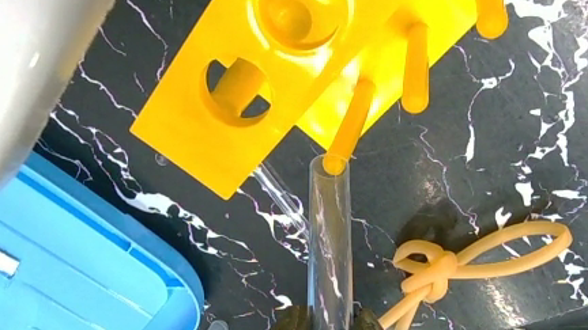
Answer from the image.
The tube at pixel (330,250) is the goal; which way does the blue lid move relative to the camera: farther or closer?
Closer.
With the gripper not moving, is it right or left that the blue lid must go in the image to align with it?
Right.
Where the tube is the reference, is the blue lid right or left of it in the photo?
Left.
